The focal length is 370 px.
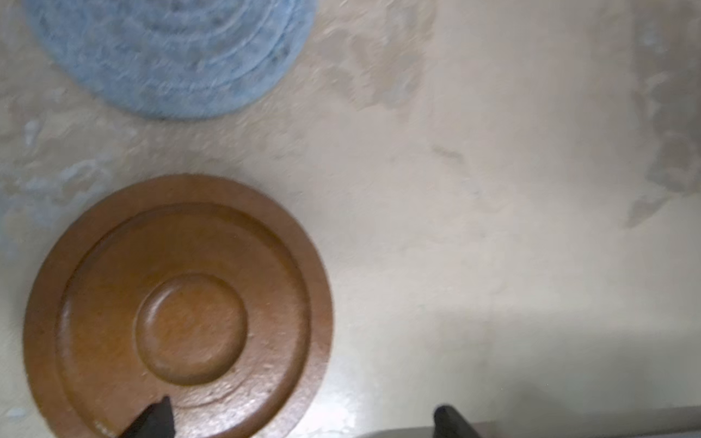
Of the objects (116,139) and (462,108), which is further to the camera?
(462,108)

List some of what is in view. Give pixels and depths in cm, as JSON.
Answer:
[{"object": "blue-grey woven coaster", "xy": [167, 5], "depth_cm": 12.2}, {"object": "brown wooden coaster", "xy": [178, 326], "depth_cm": 13.2}]

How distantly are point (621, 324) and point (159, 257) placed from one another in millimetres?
252

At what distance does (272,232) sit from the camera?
0.456ft

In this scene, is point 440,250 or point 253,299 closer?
point 253,299

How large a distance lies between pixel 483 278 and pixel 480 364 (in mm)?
42

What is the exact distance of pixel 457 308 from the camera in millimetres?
187

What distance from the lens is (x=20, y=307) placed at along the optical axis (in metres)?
0.115

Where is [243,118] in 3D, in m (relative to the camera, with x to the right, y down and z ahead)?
(-0.043, -0.038, 0.141)

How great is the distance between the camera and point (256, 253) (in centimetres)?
13.9

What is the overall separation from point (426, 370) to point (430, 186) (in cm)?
8.3

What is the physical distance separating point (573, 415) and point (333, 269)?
0.547ft

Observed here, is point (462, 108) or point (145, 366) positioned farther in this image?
point (462, 108)

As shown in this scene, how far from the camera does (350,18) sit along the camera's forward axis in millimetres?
155

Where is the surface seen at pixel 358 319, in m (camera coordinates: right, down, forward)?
(0.002, 0.042, 0.167)

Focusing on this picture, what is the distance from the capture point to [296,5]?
141 millimetres

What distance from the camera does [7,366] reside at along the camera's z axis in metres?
0.114

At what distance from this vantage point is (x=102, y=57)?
11.5 centimetres
